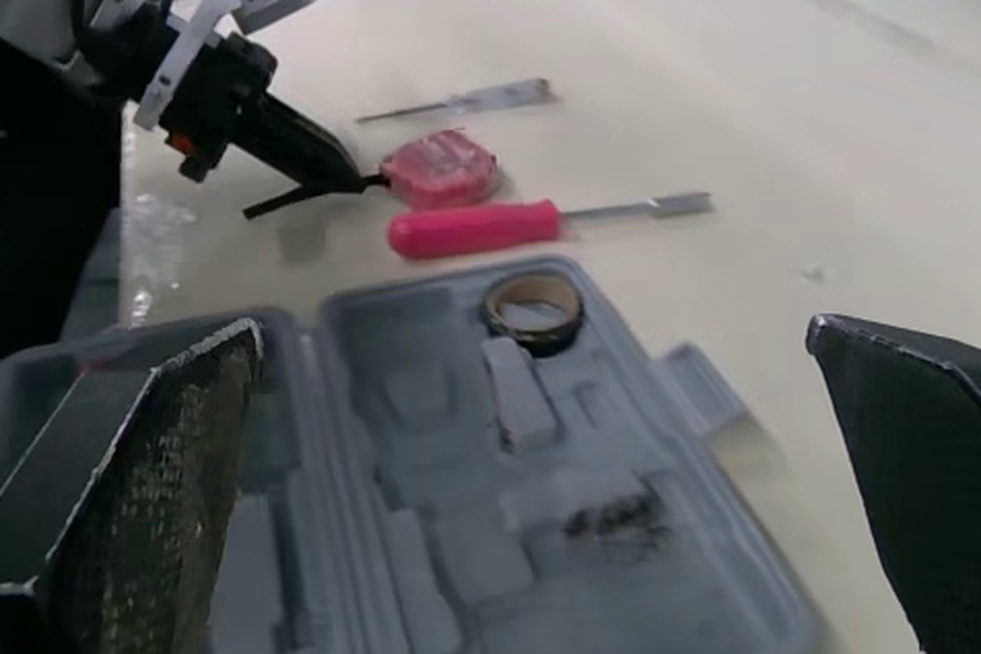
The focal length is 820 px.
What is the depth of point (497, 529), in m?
0.265
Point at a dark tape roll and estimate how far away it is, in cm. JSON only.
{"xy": [524, 289], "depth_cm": 35.9}
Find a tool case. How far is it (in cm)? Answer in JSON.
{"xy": [427, 572], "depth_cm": 24.6}
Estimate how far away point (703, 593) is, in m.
0.245
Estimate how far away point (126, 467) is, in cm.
6.5
